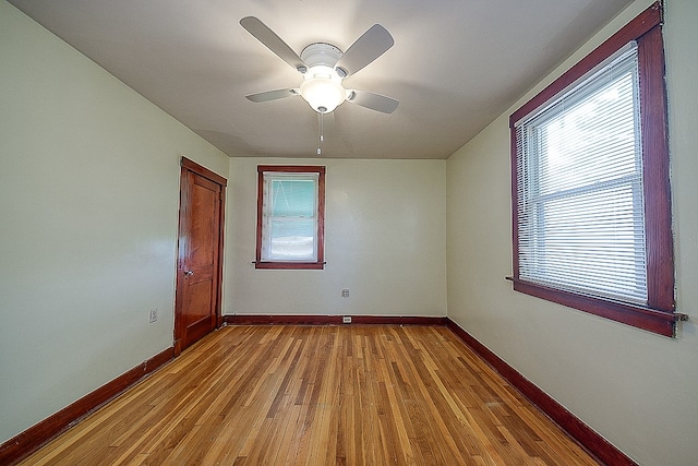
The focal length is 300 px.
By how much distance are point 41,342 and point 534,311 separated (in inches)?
132

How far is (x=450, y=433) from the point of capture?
1.90 metres

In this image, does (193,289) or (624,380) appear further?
(193,289)

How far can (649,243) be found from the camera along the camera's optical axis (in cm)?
144

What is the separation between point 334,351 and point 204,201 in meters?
2.45

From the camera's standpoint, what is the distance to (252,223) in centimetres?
444

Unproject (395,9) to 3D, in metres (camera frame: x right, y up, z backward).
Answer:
(0.25, 1.20, -1.60)

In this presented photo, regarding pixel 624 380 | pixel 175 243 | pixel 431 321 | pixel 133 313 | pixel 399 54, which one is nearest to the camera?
pixel 624 380

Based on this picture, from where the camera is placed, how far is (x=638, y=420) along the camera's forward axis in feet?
4.91

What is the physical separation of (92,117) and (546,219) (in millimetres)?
3428

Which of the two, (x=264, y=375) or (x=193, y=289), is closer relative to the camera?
(x=264, y=375)

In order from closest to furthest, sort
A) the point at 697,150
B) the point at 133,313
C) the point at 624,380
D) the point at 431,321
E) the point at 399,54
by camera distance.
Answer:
the point at 697,150 → the point at 624,380 → the point at 399,54 → the point at 133,313 → the point at 431,321

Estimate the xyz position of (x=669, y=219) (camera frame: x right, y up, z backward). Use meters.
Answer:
(1.47, 0.06, -1.36)

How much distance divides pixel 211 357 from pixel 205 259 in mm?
1253

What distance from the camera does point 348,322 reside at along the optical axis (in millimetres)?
4363

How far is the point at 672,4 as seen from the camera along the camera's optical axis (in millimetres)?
1365

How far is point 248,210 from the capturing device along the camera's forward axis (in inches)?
175

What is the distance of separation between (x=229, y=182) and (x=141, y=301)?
7.34 feet

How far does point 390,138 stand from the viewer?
3.58 meters

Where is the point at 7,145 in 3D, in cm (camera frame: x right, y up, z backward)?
(-185, 47, -161)

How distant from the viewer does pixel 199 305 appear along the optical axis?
3662 mm

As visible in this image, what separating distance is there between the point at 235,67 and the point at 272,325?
3337 mm

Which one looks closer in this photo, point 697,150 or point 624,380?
point 697,150
